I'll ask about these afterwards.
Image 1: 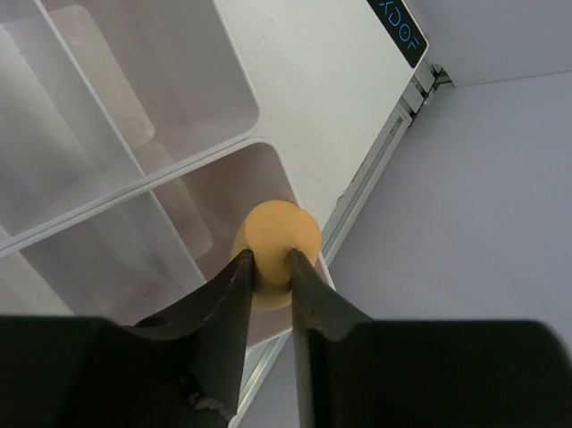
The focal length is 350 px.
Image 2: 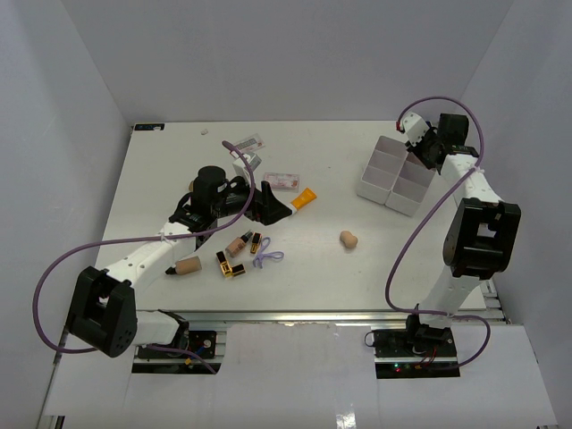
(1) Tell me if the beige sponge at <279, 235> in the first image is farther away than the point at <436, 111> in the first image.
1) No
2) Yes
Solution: 1) No
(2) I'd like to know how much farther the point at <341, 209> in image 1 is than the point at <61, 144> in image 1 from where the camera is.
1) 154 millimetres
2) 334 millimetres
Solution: 1) 154 millimetres
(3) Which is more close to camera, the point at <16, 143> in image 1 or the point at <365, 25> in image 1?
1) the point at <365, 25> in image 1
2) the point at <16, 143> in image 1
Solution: 2) the point at <16, 143> in image 1
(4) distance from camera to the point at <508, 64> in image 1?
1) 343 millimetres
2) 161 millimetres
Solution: 1) 343 millimetres
